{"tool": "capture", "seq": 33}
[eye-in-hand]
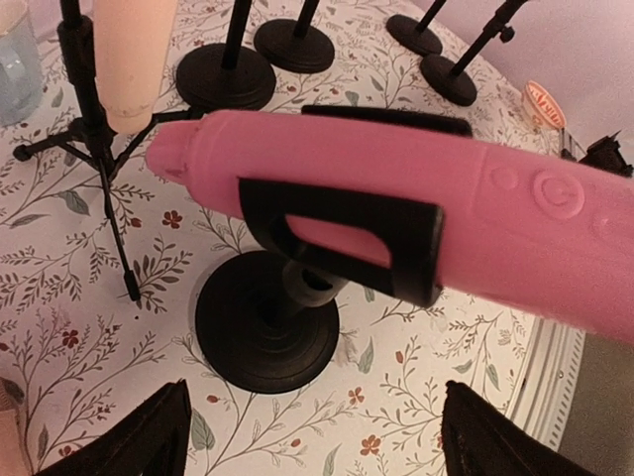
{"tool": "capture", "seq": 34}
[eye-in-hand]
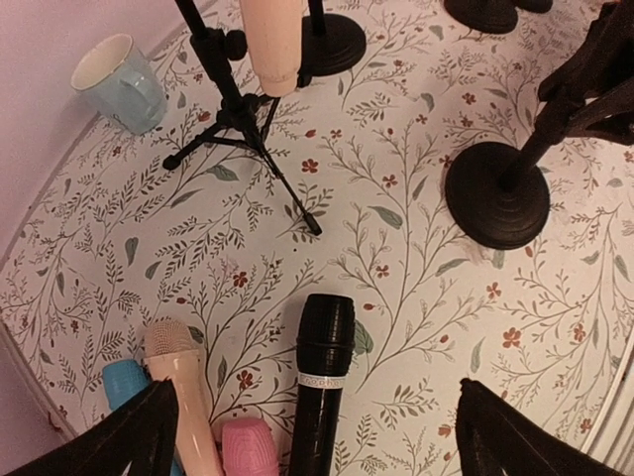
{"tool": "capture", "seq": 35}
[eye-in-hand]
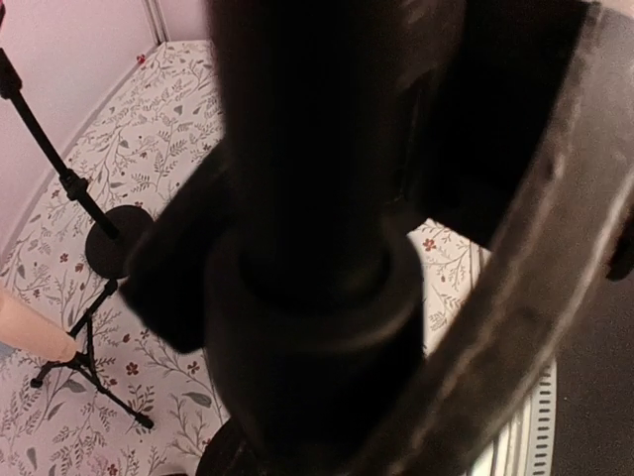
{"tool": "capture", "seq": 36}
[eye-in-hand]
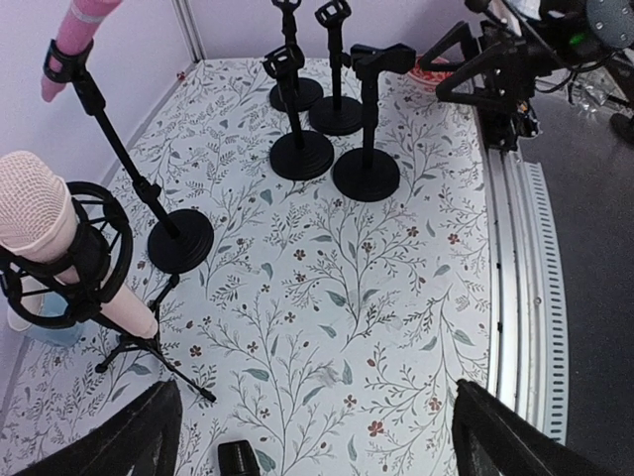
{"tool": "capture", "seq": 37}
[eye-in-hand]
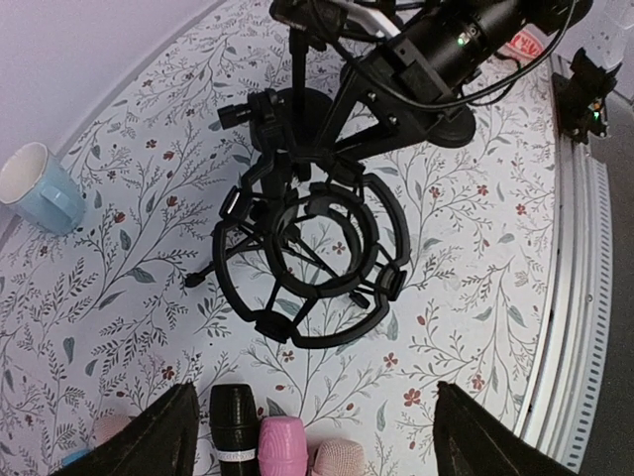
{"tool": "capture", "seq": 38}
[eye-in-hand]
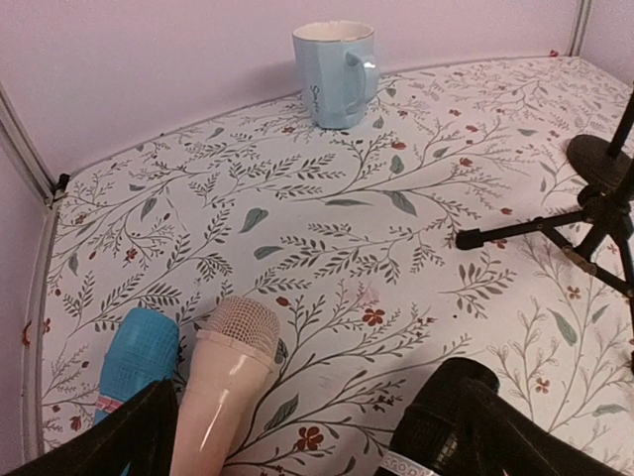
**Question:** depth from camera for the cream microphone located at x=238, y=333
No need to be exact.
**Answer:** approx. 17 cm

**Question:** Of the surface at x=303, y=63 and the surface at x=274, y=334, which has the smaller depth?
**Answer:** the surface at x=274, y=334

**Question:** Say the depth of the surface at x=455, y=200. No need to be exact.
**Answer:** approx. 29 cm

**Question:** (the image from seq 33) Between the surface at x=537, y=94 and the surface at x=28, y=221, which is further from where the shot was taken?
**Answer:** the surface at x=537, y=94

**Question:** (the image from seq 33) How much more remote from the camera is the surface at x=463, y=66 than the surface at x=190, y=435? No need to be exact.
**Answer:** approx. 27 cm

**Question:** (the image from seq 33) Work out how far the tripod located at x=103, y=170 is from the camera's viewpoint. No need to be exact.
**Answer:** approx. 21 cm

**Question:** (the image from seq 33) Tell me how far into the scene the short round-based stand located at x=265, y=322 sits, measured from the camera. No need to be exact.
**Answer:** approx. 24 cm

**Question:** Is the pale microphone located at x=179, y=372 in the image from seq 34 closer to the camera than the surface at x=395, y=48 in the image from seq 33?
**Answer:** yes

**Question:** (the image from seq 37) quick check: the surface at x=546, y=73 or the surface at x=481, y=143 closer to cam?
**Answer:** the surface at x=481, y=143

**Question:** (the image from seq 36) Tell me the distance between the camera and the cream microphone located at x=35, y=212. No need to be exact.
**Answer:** approx. 12 cm

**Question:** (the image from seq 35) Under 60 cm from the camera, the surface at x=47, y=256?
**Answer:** yes

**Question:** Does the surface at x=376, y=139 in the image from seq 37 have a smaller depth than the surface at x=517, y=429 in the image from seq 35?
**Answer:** yes

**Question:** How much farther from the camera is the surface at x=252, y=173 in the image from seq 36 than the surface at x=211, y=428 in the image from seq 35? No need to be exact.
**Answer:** 26 cm

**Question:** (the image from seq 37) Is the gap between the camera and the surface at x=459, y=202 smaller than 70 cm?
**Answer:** yes

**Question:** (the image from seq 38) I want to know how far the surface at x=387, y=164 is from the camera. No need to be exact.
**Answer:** approx. 33 cm

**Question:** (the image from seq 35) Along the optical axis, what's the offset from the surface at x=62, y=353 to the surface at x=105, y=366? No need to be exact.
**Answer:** approx. 13 cm

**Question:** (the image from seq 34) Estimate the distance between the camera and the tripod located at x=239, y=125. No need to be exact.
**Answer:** approx. 27 cm

